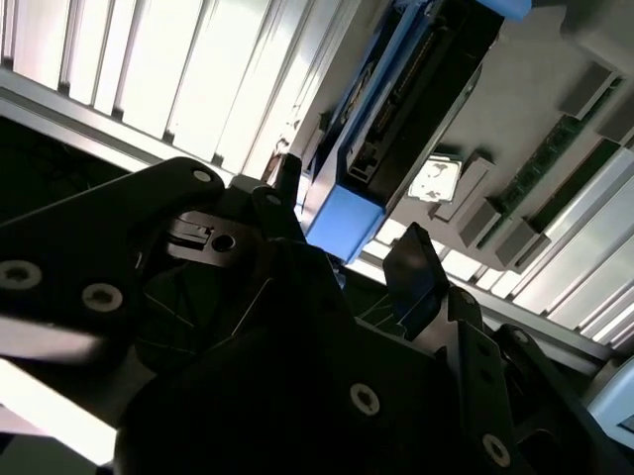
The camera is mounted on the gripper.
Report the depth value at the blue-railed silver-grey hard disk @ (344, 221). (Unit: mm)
It's roughly 142 mm from the lens.

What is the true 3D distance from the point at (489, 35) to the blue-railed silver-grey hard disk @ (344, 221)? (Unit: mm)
73 mm

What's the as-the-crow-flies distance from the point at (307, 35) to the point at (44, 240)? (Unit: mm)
Approximately 234 mm.

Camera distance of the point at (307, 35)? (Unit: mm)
About 255 mm from the camera.

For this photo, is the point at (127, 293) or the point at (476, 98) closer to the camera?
Should be the point at (127, 293).

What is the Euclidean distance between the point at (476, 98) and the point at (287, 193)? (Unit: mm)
Around 194 mm, point to point.

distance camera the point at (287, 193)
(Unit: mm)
Looks like 126 mm.

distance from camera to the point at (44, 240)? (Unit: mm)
67 mm or so.

